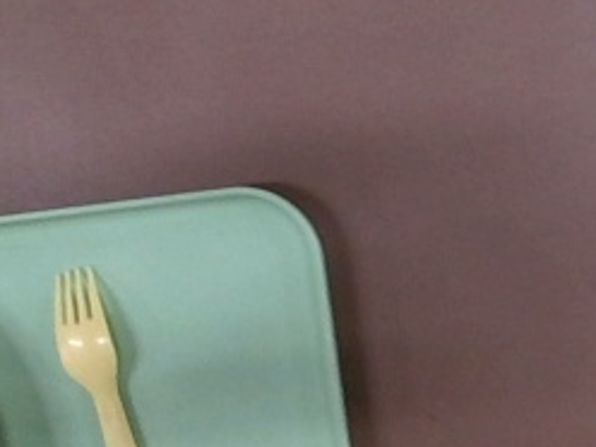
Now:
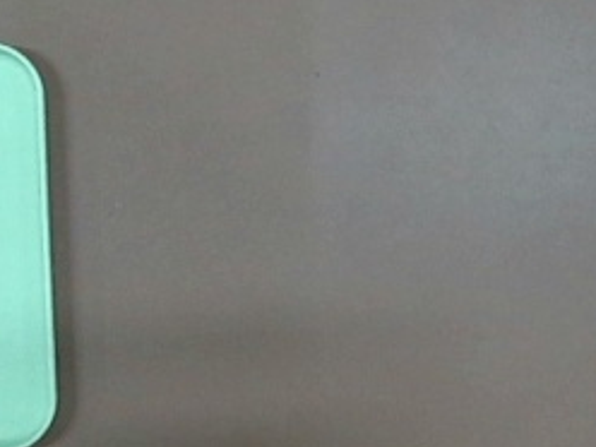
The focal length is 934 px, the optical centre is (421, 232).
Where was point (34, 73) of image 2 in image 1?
[304, 223]
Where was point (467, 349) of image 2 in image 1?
out of view
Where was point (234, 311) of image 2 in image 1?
out of view
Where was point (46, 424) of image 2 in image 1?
out of view
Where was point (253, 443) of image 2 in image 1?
out of view
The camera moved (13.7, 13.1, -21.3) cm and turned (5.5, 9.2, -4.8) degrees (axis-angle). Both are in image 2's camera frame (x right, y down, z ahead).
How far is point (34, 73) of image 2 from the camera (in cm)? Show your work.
Match in image 1: (304, 223)
Lens distortion: small
Corrected for the turn = (304, 223) rotated by (-5.5, -9.2, 4.8) degrees = (144, 298)
Parallax in y = 298 - 73 = 225 px
Pixels from centre = 298 - 232 = 66 px
Depth = (focal length * move down - pixels from centre * move ahead) / parallax = (934 * 13.1 - 66 * (-21.3)) / 225 = (12235.4 - (-1405.8)) / 225 = 13641.2 / 225 = 60.6 cm
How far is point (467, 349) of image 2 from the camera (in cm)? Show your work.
Match in image 1: out of view, so can't triangulate
Depth ~ 62.1 cm
